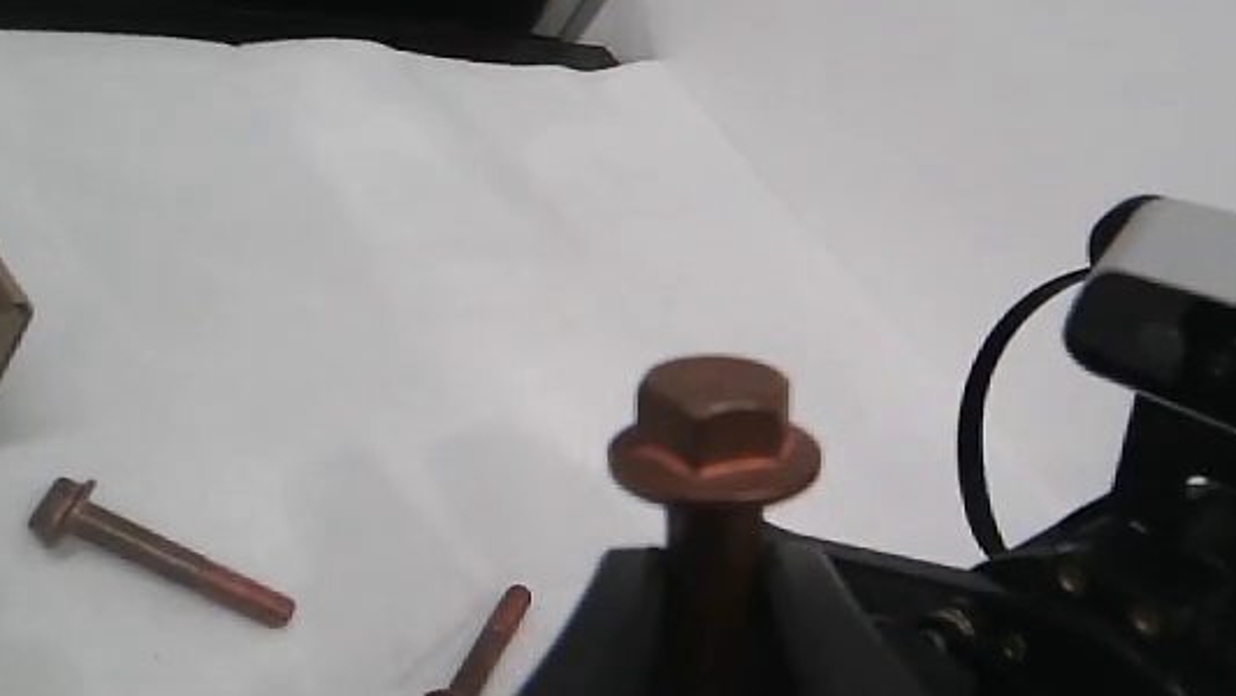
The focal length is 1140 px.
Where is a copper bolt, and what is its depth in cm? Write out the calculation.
Location: (63, 513)
Edges: (41, 503), (265, 585)
Size in pixels = sqrt((265 - 41)^2 + (585 - 503)^2) = 239 px
Real size ≈ 6.3 cm
Distance = focal length * real size / size in pixels = 1140 * 6.3 / 239 = 30.1 cm
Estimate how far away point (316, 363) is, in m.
0.42
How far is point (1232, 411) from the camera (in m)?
0.16
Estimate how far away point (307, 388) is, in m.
0.41
